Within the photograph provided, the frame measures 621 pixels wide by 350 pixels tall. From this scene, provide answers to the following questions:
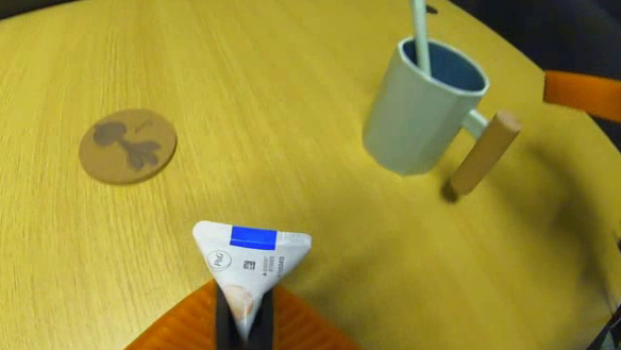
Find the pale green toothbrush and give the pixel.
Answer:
[418,19]

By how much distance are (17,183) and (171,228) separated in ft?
0.461

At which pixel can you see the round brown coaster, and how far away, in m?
(128, 146), 0.238 m

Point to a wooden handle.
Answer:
(484,152)

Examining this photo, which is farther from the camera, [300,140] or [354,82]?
[354,82]

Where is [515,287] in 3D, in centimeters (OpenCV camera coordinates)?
(17.3, 10.7, 23.0)

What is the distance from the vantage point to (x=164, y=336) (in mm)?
98

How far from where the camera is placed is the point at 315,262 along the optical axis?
0.702 feet

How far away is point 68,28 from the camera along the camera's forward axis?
346 millimetres

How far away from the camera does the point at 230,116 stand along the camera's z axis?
280mm

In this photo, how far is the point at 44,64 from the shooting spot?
11.42 inches

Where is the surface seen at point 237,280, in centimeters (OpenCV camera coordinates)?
(-2.9, 5.0, 13.3)

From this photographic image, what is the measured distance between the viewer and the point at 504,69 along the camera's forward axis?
1.619 feet

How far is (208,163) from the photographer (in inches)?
9.71

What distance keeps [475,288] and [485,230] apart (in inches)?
2.53

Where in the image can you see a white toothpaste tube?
[250,265]

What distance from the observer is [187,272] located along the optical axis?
0.631ft

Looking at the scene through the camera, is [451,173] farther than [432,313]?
Yes

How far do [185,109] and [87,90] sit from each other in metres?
0.113

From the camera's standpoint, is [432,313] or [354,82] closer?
[432,313]

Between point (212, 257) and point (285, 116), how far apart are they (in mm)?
188

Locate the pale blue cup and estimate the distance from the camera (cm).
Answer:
(422, 107), 22.7 cm
